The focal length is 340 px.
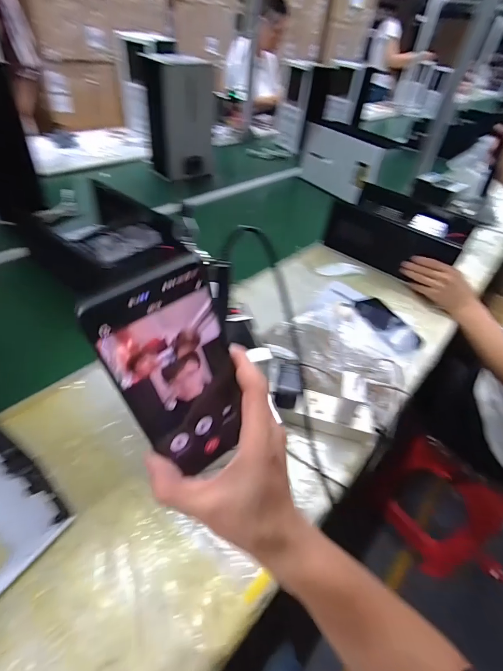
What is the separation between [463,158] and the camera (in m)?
1.186

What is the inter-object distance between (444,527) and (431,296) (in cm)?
87.2

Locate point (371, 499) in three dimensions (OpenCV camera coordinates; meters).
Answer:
(0.426, 0.585, 1.195)

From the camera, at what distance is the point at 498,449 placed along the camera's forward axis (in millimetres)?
751

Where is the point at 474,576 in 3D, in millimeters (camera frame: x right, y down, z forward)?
(697, 753, 1046)

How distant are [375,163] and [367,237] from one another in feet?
1.301

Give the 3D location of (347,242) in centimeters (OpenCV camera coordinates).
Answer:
(25.7, -24.9, 89.7)

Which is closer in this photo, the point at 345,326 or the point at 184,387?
the point at 184,387

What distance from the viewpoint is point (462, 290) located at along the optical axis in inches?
28.77

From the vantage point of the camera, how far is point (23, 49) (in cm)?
111.4

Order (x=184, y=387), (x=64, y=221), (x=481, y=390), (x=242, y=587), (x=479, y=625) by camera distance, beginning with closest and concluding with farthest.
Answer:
(x=184, y=387)
(x=242, y=587)
(x=481, y=390)
(x=64, y=221)
(x=479, y=625)

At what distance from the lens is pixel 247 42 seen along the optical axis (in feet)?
4.616

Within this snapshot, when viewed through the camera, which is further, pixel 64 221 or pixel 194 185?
pixel 194 185

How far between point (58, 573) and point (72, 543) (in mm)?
29

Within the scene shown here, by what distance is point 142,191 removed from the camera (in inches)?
50.41

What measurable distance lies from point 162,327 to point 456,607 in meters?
1.337

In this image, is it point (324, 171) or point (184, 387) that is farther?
point (324, 171)

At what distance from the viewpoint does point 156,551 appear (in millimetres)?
380

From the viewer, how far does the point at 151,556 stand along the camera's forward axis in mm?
377

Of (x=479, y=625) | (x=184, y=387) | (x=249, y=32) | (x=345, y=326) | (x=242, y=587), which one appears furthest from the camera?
(x=249, y=32)

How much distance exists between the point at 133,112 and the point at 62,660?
1.775 metres

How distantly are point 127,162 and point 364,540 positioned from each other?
1.596 metres

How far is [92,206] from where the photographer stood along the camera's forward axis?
0.868 meters
